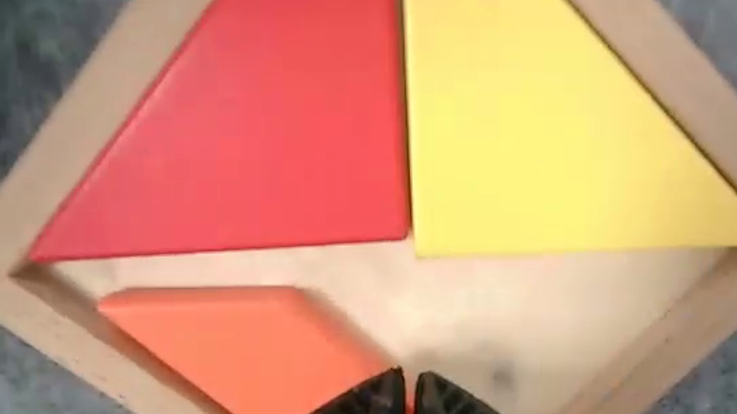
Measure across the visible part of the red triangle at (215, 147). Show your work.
Actual span ≈ 4.0 cm
Edge pixels: (207, 10), (222, 250)
Span in pixels = √((222 − 207)² + (250 − 10)²) = 240 px
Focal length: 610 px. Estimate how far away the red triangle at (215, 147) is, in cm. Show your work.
Distance = focal length × actual span / span in pixels = 610 × 4.0 / 240 = 10.2 cm
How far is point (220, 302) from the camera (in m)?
0.118
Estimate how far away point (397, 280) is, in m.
0.124
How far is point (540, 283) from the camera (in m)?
0.126
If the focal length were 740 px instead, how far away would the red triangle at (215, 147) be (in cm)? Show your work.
Distance = focal length × actual span / span in pixels = 740 × 4.0 / 240 = 12.3 cm
